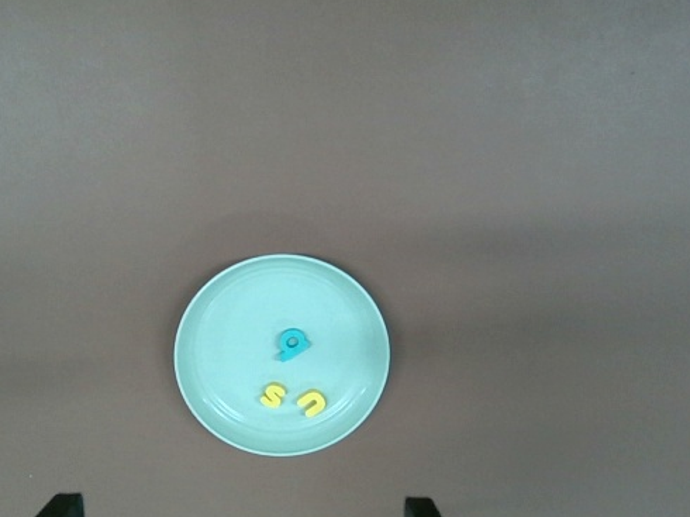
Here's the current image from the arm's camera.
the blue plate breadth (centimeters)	19.7
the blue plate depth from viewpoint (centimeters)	51.2
